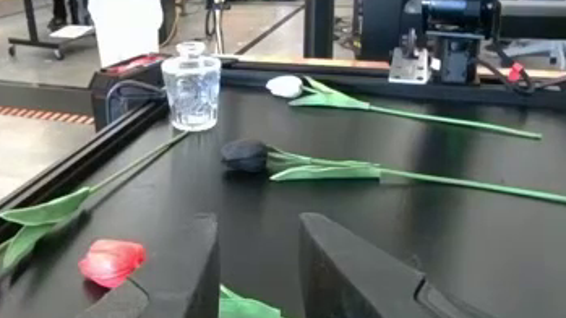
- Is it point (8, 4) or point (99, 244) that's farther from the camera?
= point (8, 4)
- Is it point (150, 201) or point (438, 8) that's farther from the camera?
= point (438, 8)
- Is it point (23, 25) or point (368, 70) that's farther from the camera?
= point (23, 25)
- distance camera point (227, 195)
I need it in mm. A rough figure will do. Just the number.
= 481
